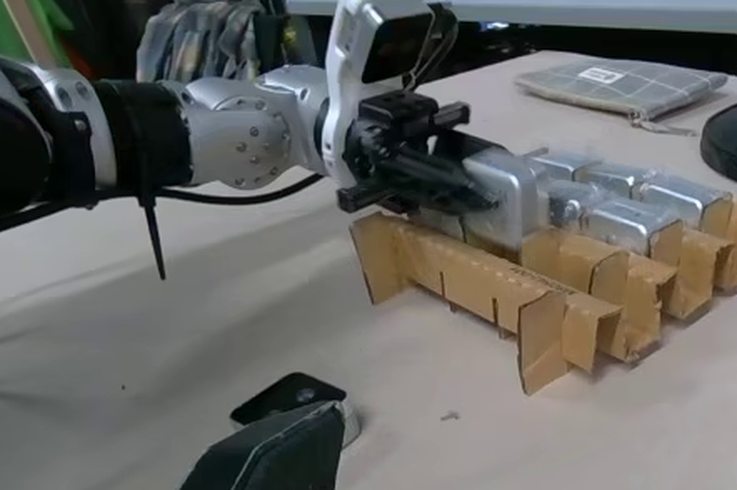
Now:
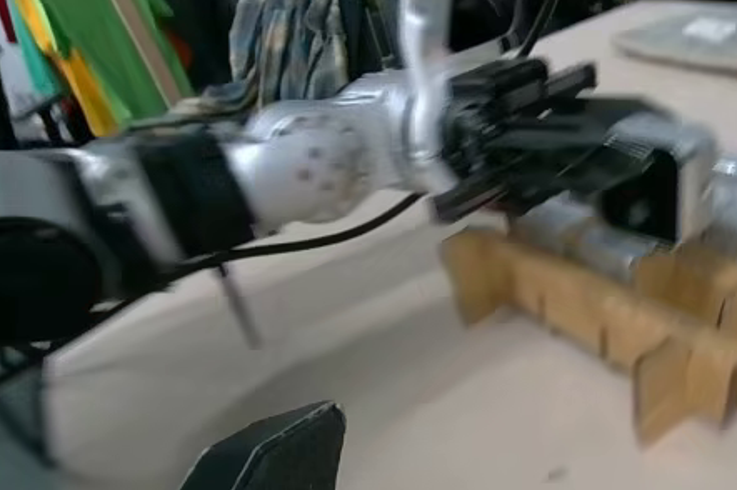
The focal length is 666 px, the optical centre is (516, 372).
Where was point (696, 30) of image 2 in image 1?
[588, 77]
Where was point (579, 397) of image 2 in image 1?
[473, 357]
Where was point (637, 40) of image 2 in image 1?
[537, 81]
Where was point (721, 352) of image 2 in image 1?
[590, 308]
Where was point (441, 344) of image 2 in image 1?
[349, 316]
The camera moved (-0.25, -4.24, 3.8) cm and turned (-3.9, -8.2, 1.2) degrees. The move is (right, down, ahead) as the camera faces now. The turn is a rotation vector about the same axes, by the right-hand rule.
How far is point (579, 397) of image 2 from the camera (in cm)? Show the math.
Same point in image 1: (473, 357)
Lens distortion: small
Corrected for the turn = (473, 357) rotated by (3.9, 8.2, -1.2) degrees = (568, 311)
Shift in y = 311 - 397 = -86 px
Pixels from centre = 311 - 372 = -61 px
Depth = (focal length * move down - pixels from centre * move ahead) / shift = (666 * (-4.24) - (-61) * 3.8) / (-86) = (-2823.84 - (-231.8)) / (-86) = -2592.04 / (-86) = 30.1 cm
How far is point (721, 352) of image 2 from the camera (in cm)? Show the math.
Same point in image 1: (590, 308)
Lens distortion: small
Corrected for the turn = (590, 308) rotated by (3.9, 8.2, -1.2) degrees = (688, 257)
Shift in y = 257 - 352 = -95 px
Pixels from centre = 257 - 372 = -115 px
Depth = (focal length * move down - pixels from centre * move ahead) / shift = (666 * (-4.24) - (-115) * 3.8) / (-95) = (-2823.84 - (-437)) / (-95) = -2386.84 / (-95) = 25.1 cm
